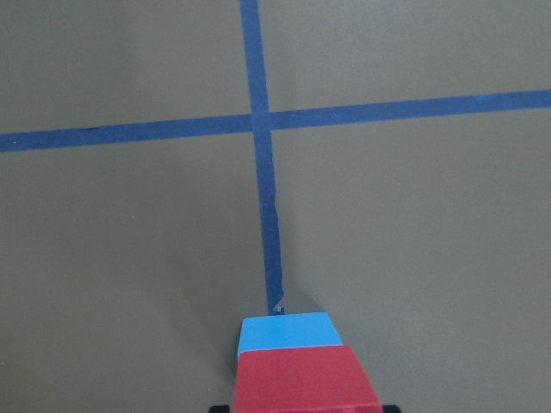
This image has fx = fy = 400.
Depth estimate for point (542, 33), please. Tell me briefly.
The z-distance from the camera to point (542, 33) is 8.8 inches.

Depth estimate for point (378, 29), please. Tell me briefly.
The z-distance from the camera to point (378, 29) is 8.7 inches.

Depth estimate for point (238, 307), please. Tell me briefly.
The z-distance from the camera to point (238, 307) is 9.0 inches.

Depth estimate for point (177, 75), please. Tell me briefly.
The z-distance from the camera to point (177, 75) is 8.7 inches.

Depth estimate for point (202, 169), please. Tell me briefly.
The z-distance from the camera to point (202, 169) is 8.8 inches.

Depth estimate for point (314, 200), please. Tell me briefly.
The z-distance from the camera to point (314, 200) is 8.9 inches.

